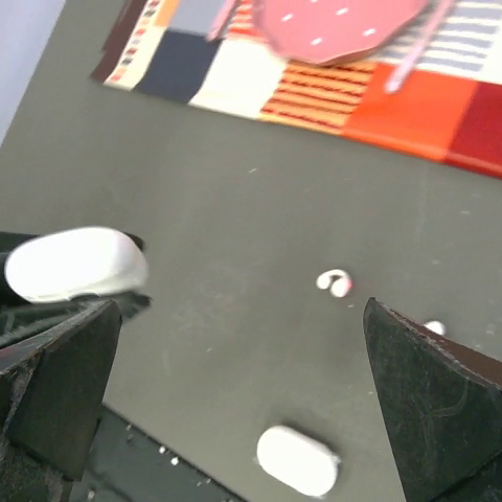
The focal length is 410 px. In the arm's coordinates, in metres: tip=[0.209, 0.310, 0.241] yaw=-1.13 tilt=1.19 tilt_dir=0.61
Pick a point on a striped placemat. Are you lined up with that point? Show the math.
Striped placemat: pixel (493, 101)
Spot straight below the gripper: (347, 346)
Gap right in the image: about 0.136 m
Gap up in the image: about 0.198 m
Image right, in the arm's axes = (cos(yaw), sin(yaw)) = (cos(-1.13), sin(-1.13)) = (0.427, -0.904)
Image up, in the arm's axes = (-sin(yaw), cos(yaw)) = (0.904, 0.427)
Move = gap right * image right + gap up * image up = 0.136 * (0.427, -0.904) + 0.198 * (0.904, 0.427) = (0.237, -0.038) m
Target = tip + move = (0.209, 0.310) + (0.237, -0.038) = (0.446, 0.272) m
Length of the move = sqrt(0.237^2 + (-0.038)^2) = 0.240 m
Lined up (within 0.02 m)? 0.240 >= 0.02, so no
